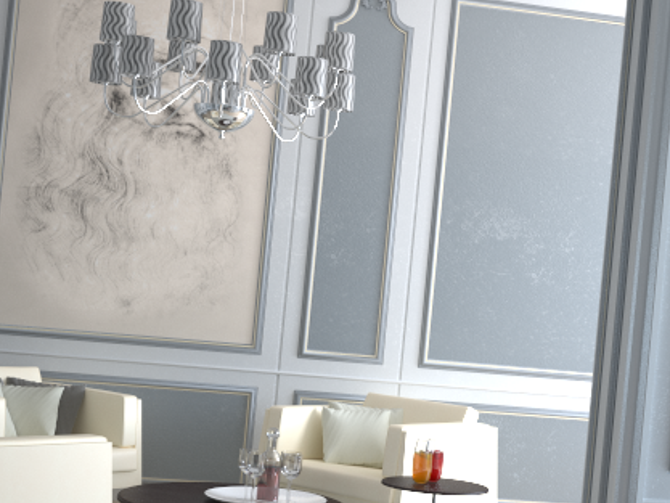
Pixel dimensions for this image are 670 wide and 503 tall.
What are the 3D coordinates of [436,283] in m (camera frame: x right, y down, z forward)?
(0.50, 0.16, 7.00)

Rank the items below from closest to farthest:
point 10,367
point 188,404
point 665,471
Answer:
point 665,471
point 10,367
point 188,404

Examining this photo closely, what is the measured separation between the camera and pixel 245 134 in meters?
6.95

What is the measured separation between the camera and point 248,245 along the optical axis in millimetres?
6945

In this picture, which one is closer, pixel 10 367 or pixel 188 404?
pixel 10 367

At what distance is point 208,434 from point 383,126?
1.71 metres

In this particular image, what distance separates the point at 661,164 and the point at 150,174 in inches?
153

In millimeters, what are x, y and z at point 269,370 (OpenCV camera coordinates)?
(-311, 572, 6939)

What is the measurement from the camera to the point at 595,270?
7064mm

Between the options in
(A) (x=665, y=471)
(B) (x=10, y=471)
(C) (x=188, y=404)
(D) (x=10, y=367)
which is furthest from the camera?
(C) (x=188, y=404)

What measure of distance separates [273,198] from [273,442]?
1.68 metres

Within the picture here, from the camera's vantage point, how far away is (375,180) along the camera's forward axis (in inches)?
275

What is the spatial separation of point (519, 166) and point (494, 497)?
171 centimetres

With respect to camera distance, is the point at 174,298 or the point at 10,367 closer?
the point at 10,367

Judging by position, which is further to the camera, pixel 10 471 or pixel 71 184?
pixel 71 184

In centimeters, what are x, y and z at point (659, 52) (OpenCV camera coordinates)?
(78, -48, 340)

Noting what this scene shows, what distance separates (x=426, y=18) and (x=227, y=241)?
1.46m

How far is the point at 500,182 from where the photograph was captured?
703 cm

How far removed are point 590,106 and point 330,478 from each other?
2.37 meters

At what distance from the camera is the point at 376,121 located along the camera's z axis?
6995 mm

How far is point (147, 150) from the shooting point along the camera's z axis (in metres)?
6.92

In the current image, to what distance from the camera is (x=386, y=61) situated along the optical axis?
7.00 metres

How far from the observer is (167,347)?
6.91 meters
